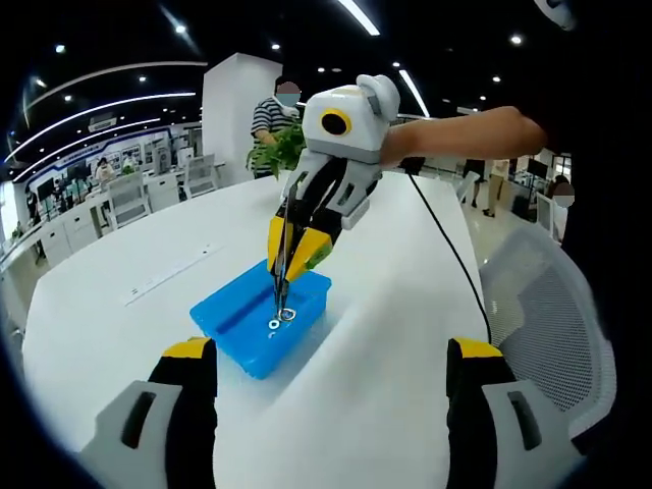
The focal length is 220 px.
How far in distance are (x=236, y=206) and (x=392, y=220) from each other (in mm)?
579

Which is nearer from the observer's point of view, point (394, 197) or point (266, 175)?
point (394, 197)

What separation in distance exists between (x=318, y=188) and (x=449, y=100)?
5.881 metres

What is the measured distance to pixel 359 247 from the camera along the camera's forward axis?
50.5 cm

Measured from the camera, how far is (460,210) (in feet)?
2.785

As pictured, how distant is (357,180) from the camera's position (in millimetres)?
190

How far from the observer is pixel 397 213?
741 millimetres

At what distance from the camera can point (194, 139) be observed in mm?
3841

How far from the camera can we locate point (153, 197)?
67.73 inches

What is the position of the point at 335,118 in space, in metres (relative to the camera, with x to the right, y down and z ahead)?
(0.004, -0.103, 0.153)

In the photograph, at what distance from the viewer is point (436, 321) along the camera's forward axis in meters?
0.293

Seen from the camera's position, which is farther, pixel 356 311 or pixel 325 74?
pixel 325 74

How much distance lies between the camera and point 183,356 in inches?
2.80

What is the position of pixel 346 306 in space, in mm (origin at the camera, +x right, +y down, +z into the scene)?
(25, 95, 329)

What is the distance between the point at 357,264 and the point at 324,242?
0.277 metres

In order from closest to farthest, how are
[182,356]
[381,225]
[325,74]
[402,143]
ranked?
1. [182,356]
2. [402,143]
3. [381,225]
4. [325,74]

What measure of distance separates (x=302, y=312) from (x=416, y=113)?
6253mm

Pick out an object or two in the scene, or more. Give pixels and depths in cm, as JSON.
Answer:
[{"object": "tweezers", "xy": [280, 276], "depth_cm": 17.4}]
